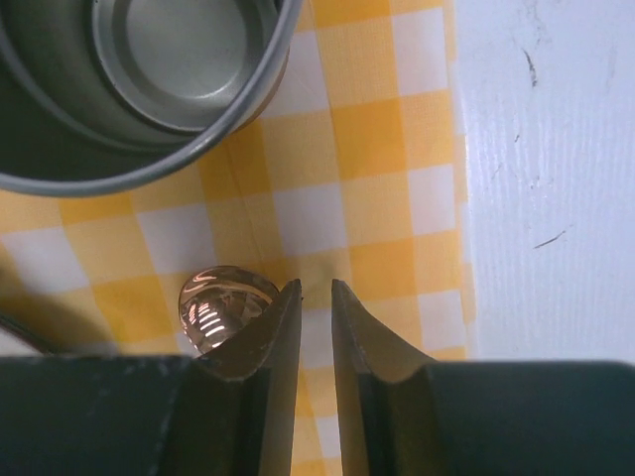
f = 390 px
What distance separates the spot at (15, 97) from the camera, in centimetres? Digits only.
8.6

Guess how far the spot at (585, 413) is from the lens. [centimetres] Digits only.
3.1

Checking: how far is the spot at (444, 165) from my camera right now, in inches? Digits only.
5.7

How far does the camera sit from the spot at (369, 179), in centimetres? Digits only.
14.4

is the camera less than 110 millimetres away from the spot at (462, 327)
Nope

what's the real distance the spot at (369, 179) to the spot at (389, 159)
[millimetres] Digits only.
10

